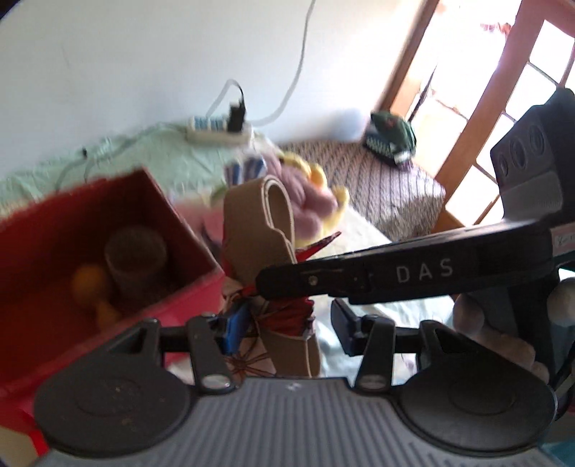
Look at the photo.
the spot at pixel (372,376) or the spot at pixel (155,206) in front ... the spot at pixel (372,376)
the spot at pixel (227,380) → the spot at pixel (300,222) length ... 32.7 cm
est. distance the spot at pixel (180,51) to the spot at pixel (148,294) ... 55.4 cm
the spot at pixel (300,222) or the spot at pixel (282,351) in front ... the spot at pixel (282,351)
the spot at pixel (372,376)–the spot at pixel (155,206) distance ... 29.8 cm
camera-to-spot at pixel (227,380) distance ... 6.2 cm
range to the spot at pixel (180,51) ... 46.6 cm
